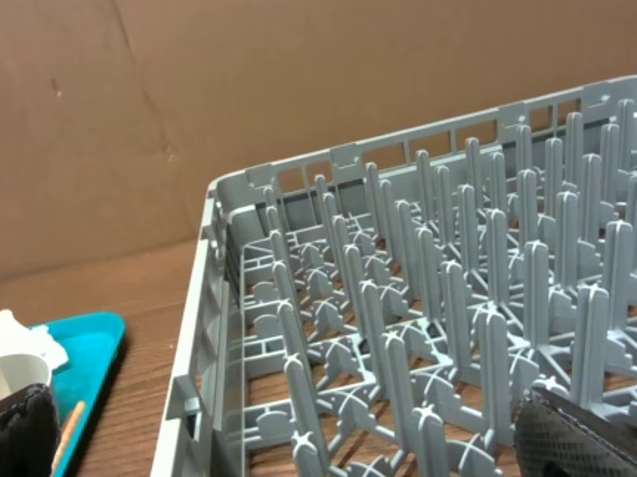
### Can you tell how far the point at (599,321) is from the camera (cm)? Answer in a sentence.
I'd estimate 27.8 cm.

### Calculate the distance from the point at (620,334) to the point at (523,322). Use cm. Tell me briefly.
About 5.7 cm apart.

### Please determine whether the point at (22,307) is closer to the camera than the point at (396,306).
no

### In this picture, how far from the camera is the point at (620,334) (cm)? Tell me briefly.
Roughly 32.2 cm from the viewpoint.

### Please give distance of the point at (519,365) from the point at (396,306). Use cm. Tell me briefly.
Roughly 12.3 cm.

### Quick check: how far is the point at (22,307) from the point at (599,321) (cm)? Tell me briefly.
Just about 59.3 cm.

